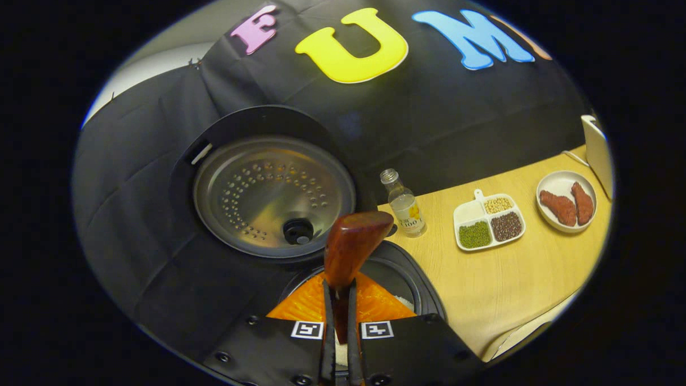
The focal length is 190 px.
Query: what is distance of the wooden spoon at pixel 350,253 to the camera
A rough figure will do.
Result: I'd say 88 mm.
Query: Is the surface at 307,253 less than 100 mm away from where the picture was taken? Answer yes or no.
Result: No
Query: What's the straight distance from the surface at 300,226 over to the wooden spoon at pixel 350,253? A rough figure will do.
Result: roughly 138 mm
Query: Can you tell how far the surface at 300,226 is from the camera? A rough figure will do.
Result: Roughly 213 mm from the viewpoint.
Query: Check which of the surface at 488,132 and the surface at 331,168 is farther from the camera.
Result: The surface at 488,132 is further away.
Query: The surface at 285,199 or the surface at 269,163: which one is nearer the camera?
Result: The surface at 269,163 is closer.
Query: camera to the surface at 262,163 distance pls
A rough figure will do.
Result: 160 mm from the camera.
